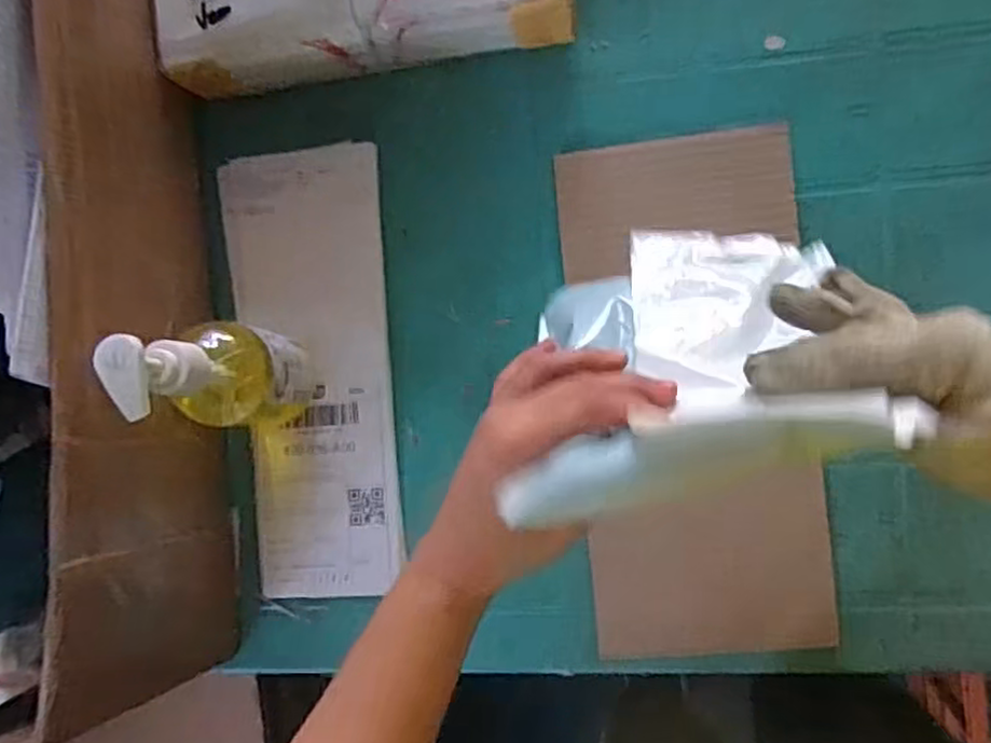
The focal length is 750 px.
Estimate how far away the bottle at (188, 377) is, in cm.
44.8
